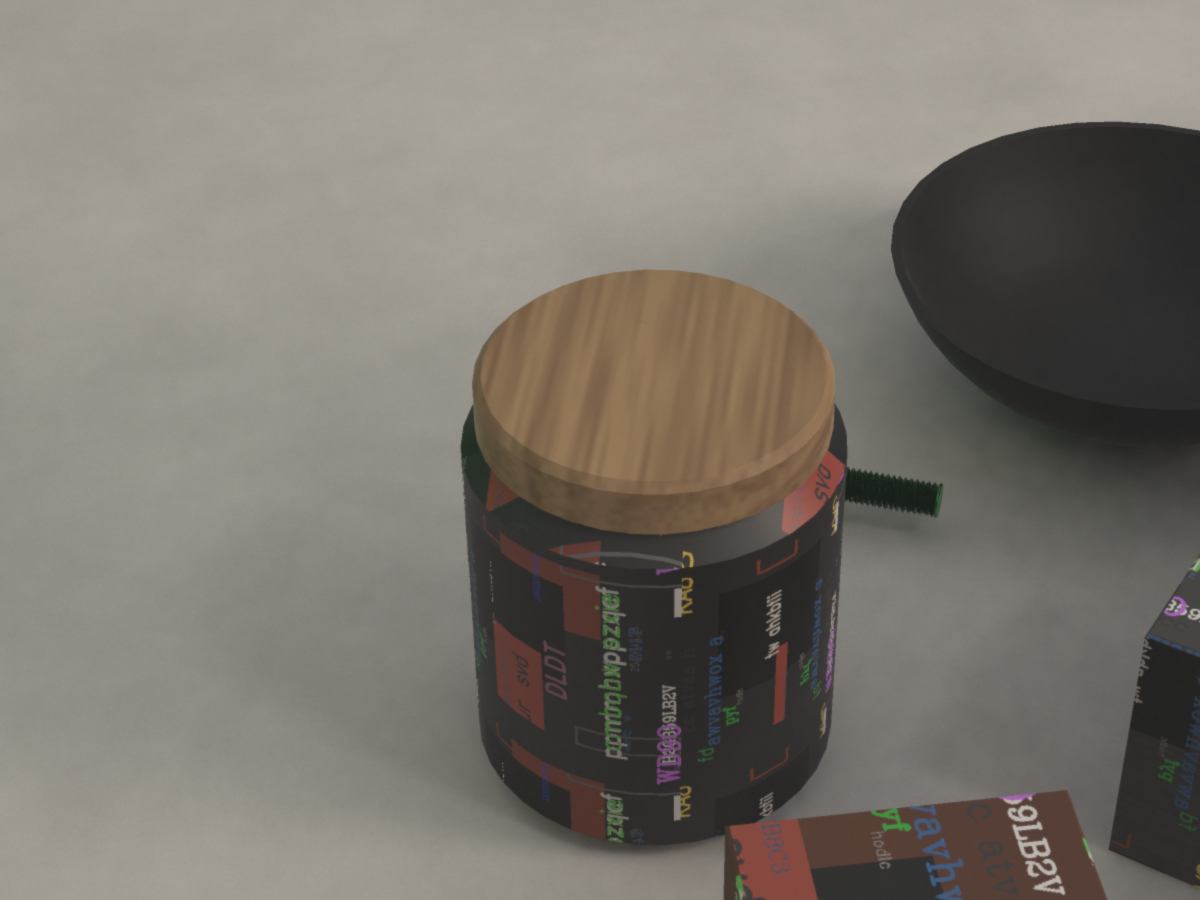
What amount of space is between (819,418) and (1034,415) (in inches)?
6.28

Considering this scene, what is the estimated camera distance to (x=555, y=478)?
0.523 metres

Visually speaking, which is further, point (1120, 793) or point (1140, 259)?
point (1140, 259)

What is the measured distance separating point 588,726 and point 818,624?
58 millimetres

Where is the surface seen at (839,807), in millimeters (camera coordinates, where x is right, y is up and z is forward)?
(58, -87, 599)

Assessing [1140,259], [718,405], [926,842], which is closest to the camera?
[926,842]

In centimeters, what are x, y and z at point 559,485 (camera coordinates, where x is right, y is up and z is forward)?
(-0.9, -0.8, 52.4)

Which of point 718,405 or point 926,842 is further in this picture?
point 718,405

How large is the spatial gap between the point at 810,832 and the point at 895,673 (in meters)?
0.136

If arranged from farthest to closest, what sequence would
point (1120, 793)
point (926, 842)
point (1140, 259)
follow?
1. point (1140, 259)
2. point (1120, 793)
3. point (926, 842)

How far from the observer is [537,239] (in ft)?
2.584

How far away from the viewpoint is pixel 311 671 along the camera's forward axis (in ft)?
2.093

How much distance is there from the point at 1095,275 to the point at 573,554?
288 millimetres

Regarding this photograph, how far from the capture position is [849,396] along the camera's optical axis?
722mm

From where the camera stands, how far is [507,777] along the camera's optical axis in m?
0.595

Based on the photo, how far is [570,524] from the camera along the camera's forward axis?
1.742ft

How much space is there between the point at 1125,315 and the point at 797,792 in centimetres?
22.3

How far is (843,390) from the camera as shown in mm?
725

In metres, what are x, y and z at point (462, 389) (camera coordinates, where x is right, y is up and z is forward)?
(-0.041, 0.018, 0.728)

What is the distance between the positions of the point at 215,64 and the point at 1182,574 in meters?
0.401

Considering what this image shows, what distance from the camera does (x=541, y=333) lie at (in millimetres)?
559

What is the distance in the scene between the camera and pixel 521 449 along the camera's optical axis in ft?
1.732
